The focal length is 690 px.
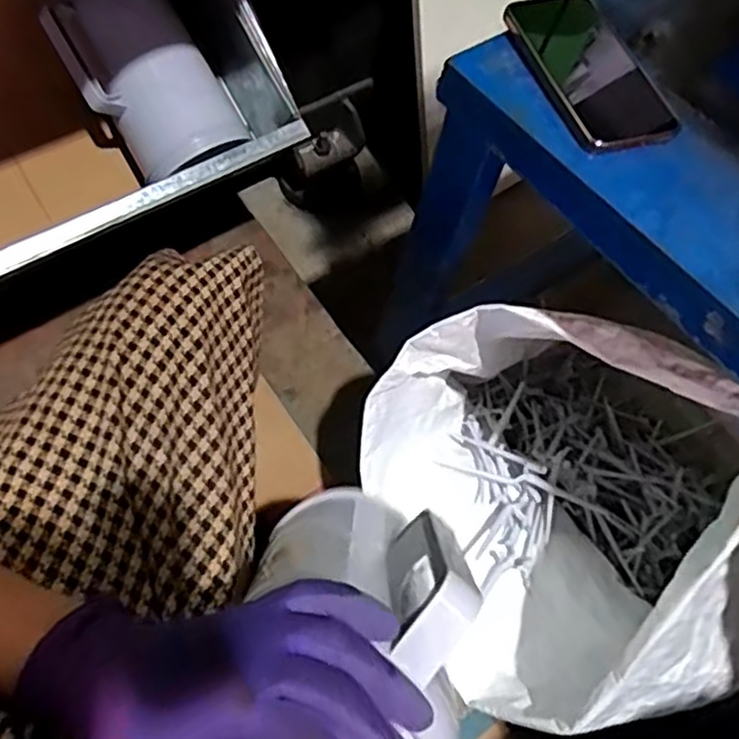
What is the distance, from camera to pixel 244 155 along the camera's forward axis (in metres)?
0.83

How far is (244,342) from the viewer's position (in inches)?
22.80

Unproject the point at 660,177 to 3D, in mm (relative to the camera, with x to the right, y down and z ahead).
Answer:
(207, -141, 518)

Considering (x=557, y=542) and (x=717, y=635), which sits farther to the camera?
(x=557, y=542)

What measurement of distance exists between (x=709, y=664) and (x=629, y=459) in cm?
28.4

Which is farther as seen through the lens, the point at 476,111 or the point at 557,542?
the point at 557,542

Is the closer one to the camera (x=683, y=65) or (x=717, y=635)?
(x=683, y=65)

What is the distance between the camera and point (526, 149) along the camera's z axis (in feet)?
1.80

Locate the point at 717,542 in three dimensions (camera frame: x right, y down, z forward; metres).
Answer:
(0.258, 0.127, 0.579)

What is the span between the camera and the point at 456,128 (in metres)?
0.59

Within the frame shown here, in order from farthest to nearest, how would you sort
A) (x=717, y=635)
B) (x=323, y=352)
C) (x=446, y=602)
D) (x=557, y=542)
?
(x=323, y=352)
(x=557, y=542)
(x=717, y=635)
(x=446, y=602)

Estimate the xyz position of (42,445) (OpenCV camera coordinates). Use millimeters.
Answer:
(-230, 53, 461)

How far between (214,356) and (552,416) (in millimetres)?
553

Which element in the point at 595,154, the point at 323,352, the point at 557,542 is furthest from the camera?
the point at 323,352

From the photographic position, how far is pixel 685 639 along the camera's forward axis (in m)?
0.62

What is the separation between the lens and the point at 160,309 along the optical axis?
0.52 meters

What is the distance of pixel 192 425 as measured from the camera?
0.51 m

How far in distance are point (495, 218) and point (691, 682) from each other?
2.812ft

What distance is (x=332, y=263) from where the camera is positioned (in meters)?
1.22

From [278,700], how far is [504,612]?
0.51 m

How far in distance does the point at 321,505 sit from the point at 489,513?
0.836 ft

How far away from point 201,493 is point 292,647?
0.647ft

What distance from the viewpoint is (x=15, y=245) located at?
0.71 meters
